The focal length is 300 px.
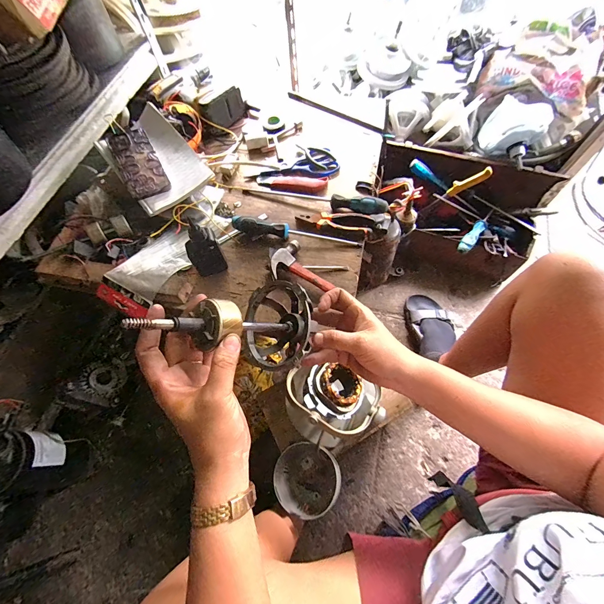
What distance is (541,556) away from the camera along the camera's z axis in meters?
0.224

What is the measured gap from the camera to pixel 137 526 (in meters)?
0.731

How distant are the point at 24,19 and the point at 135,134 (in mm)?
206

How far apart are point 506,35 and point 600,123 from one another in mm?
305

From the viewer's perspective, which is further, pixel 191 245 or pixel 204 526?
pixel 191 245

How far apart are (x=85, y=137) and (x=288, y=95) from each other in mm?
497

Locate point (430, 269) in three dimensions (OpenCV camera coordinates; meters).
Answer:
(0.385, -0.096, 0.914)

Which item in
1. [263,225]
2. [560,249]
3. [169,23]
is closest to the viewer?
[263,225]

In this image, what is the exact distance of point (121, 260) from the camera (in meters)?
0.581

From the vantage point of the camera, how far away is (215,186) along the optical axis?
2.133 ft

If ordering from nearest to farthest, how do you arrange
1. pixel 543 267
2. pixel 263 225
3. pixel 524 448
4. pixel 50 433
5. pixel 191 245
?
pixel 524 448 → pixel 543 267 → pixel 191 245 → pixel 263 225 → pixel 50 433

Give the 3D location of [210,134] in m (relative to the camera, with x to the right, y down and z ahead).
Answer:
(-0.222, -0.406, 0.738)

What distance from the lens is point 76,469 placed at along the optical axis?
71.6 cm

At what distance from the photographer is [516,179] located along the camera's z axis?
789 millimetres

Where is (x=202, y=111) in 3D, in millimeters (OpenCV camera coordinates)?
(-227, -435, 695)

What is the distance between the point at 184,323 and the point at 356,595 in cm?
36.4

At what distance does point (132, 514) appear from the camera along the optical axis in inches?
28.87

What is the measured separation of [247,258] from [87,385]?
0.459 m

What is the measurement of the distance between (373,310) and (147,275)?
0.603 metres

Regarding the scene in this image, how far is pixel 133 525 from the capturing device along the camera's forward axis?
727 mm

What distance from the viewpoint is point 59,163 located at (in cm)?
62.3

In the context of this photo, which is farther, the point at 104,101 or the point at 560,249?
the point at 560,249

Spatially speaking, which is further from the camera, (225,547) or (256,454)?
(256,454)
